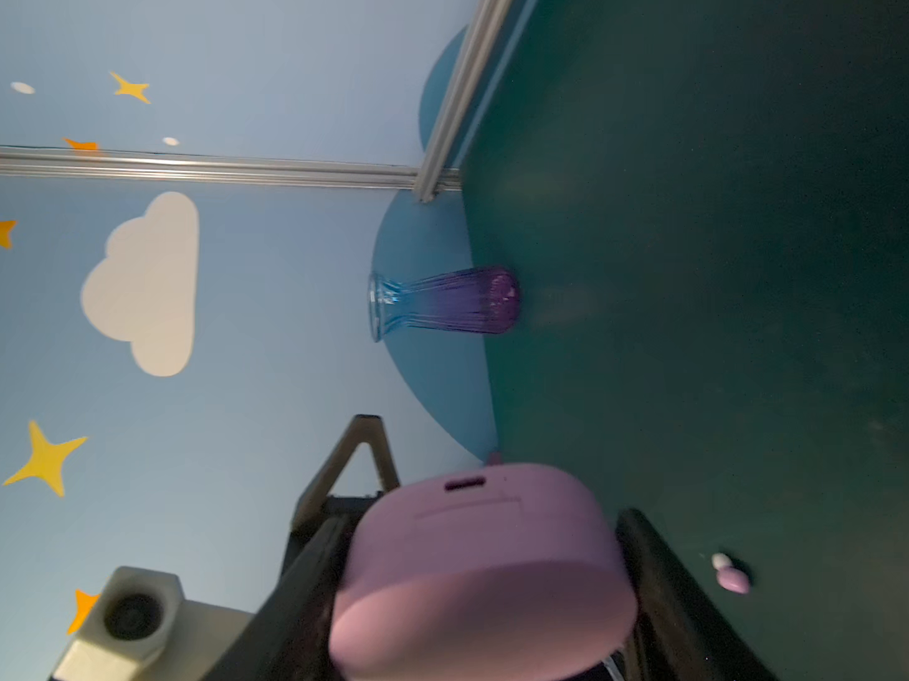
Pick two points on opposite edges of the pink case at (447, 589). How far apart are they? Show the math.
Physical size: about 5.3 cm
Edge pixels: (333, 614), (621, 553)
Size in the image = sqrt((621 - 333)^2 + (614 - 553)^2) = 294 px
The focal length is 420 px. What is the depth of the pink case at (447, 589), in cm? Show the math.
Distance from the camera = focal length * physical size / size in the image = 420 * 5.3 / 294 = 7.6 cm
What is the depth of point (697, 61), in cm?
33.7
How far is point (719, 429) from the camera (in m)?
0.33
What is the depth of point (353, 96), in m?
0.69
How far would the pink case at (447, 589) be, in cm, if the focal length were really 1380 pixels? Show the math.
Distance from the camera = focal length * physical size / size in the image = 1380 * 5.3 / 294 = 24.9 cm
